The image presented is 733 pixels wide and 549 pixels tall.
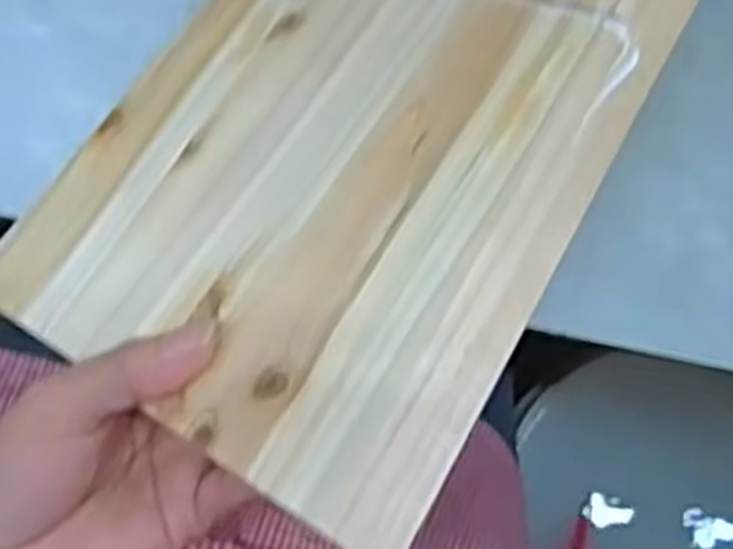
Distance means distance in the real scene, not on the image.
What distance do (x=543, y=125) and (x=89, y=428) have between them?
0.188 m

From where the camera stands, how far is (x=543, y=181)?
345 mm

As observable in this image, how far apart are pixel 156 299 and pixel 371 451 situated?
0.368 feet

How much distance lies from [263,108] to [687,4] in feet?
0.550

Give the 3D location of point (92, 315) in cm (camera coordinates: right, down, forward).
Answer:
(-10.4, 1.5, 39.1)

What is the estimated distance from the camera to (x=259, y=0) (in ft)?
1.446

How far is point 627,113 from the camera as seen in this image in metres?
0.354

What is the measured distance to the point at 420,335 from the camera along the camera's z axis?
1.081 ft

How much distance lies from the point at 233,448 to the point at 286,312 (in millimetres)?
49

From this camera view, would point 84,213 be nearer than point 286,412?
No

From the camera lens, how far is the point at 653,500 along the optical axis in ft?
2.650

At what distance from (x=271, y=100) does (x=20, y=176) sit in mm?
135

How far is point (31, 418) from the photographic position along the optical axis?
0.356 m

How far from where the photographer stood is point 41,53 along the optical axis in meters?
0.479

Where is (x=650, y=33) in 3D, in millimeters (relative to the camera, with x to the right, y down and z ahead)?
(102, -87, 362)

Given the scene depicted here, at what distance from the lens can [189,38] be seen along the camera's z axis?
1.479ft

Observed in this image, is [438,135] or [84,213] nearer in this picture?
[438,135]

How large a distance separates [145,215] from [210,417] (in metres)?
0.099

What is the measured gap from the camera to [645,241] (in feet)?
1.496

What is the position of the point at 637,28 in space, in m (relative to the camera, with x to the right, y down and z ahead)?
(0.097, -0.088, 0.361)

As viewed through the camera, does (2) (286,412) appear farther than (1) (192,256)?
No
